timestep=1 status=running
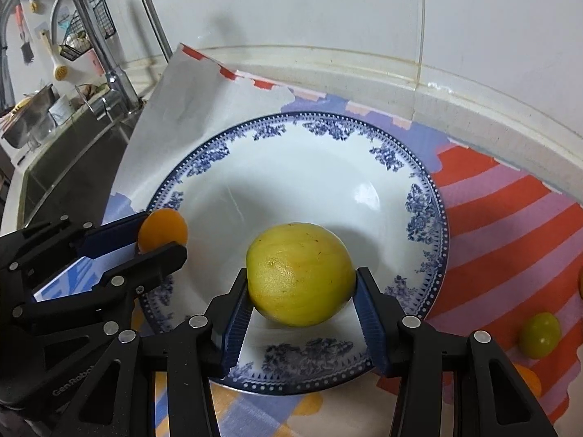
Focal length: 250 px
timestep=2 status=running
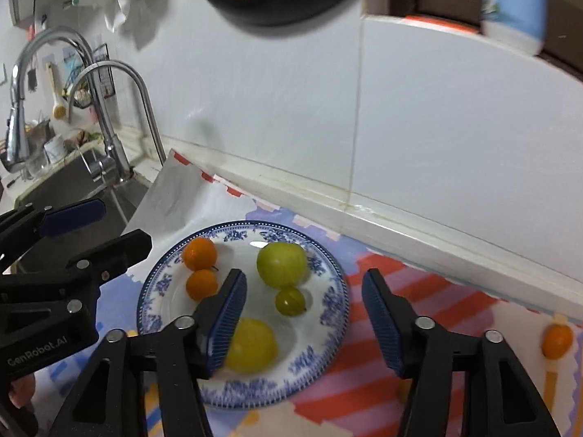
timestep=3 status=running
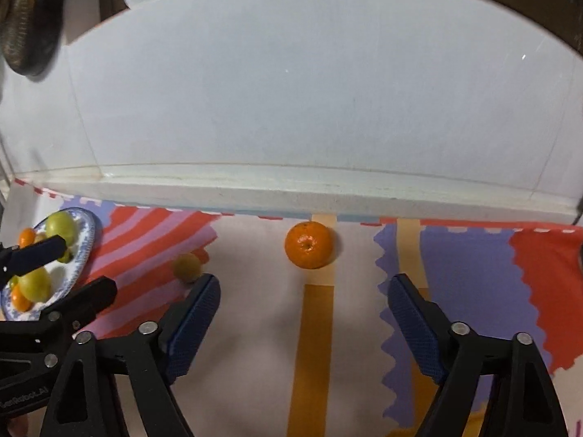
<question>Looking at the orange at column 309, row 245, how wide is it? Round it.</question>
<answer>It measures about 4cm.</answer>
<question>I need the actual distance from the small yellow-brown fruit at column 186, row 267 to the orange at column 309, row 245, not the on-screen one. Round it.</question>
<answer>It comes to 11cm.</answer>
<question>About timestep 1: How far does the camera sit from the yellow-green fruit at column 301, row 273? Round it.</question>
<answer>It's about 10cm away.</answer>
